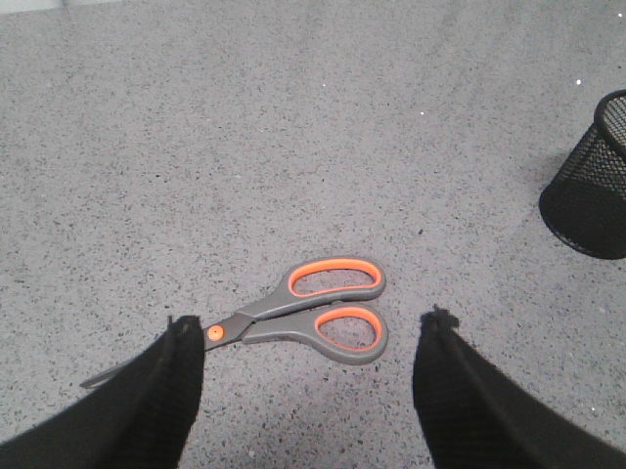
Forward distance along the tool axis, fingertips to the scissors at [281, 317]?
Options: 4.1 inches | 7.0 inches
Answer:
7.0 inches
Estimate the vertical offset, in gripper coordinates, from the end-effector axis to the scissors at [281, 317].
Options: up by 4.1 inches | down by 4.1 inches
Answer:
down by 4.1 inches
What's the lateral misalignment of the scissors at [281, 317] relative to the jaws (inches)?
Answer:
left by 0.7 inches
